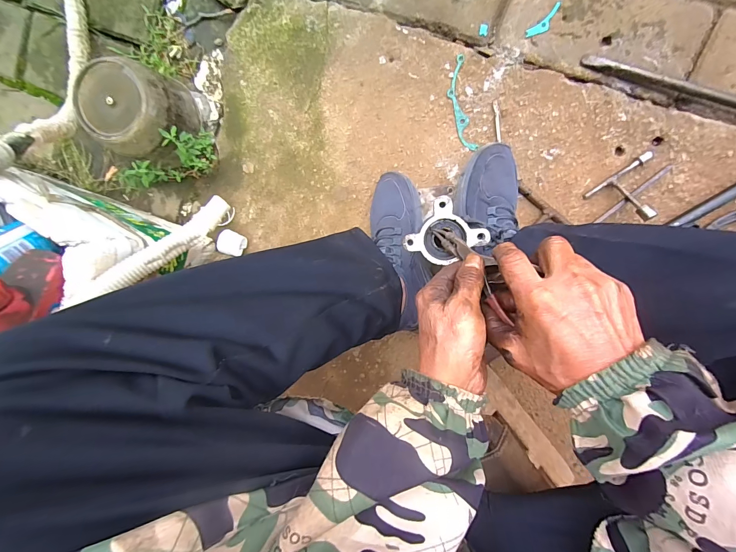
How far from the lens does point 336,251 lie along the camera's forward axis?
430mm

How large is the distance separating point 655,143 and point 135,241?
0.811 m

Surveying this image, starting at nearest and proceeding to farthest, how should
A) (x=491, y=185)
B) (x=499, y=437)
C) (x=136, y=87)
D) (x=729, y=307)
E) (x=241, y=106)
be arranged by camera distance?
1. (x=729, y=307)
2. (x=499, y=437)
3. (x=491, y=185)
4. (x=136, y=87)
5. (x=241, y=106)

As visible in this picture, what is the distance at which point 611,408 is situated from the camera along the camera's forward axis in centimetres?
21.8

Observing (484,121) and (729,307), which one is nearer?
(729,307)

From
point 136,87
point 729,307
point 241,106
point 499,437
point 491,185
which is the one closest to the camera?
point 729,307

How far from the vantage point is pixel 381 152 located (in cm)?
60.2

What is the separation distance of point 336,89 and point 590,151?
444 mm

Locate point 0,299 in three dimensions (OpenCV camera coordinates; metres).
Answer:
(-0.369, 0.024, 0.337)

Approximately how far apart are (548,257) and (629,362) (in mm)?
90

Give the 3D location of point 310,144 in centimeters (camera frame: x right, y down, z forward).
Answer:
(-10.5, -24.0, 61.4)

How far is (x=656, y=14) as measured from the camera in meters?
0.516

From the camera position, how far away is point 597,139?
1.808 ft

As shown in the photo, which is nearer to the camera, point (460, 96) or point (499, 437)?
point (499, 437)

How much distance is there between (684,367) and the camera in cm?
21.8

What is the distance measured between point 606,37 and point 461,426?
643 millimetres

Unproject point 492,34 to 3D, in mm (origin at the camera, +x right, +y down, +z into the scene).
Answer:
(205, -398, 553)

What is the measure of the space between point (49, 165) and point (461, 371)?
916mm

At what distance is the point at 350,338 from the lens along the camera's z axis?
398 mm

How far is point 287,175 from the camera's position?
0.630m

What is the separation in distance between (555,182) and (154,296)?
598mm

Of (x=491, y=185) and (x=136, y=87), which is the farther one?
(x=136, y=87)

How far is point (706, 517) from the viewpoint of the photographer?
17.9 cm
